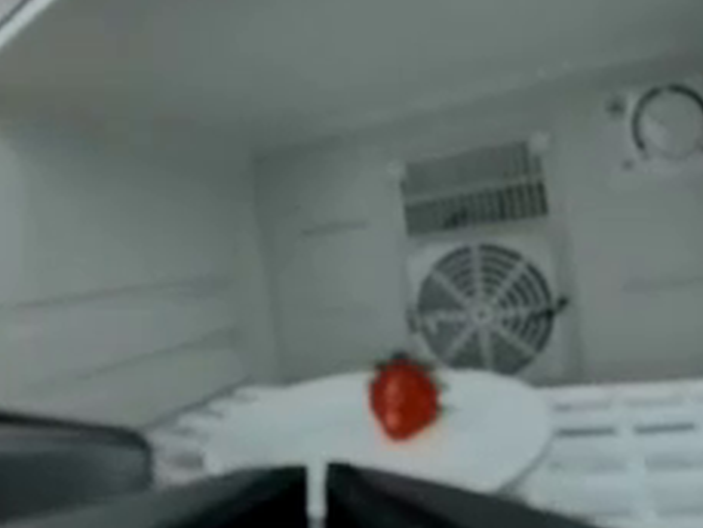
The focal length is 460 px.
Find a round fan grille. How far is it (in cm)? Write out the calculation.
Location: (480, 305)
Endpoints: (416, 297), (553, 315)
Span in the image = √((553 - 416)² + (315 - 297)²) = 138 px
True span ≈ 8.1 cm
Depth = focal length · true span / span in the image = 460 · 8.1 / 138 = 27.0 cm
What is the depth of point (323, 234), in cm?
31.9
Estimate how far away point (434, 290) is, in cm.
27.6
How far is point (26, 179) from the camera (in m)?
0.209
